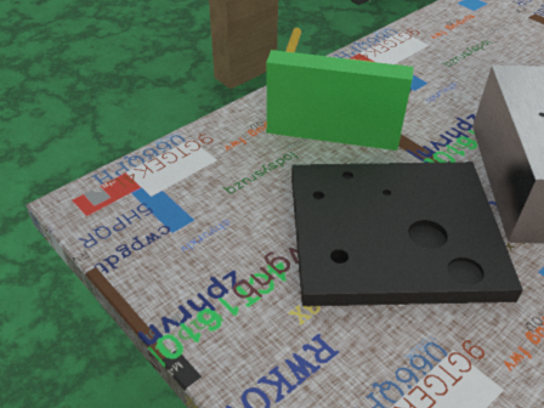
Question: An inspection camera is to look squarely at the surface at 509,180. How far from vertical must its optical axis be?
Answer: Roughly 90°.

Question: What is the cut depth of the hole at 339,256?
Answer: Roughly 0.4 inches.

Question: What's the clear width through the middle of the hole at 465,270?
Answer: Roughly 1.1 inches.

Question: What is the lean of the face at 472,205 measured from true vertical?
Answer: Roughly 90°.

